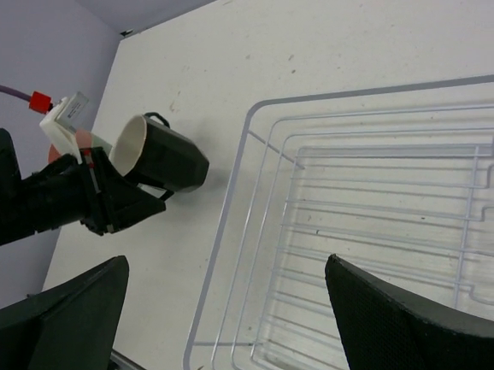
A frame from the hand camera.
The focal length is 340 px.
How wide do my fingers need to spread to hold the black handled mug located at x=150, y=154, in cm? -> 7.9 cm.
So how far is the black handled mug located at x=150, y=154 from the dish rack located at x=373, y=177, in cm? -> 26.1 cm.
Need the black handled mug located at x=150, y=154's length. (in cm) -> 12.2 cm.
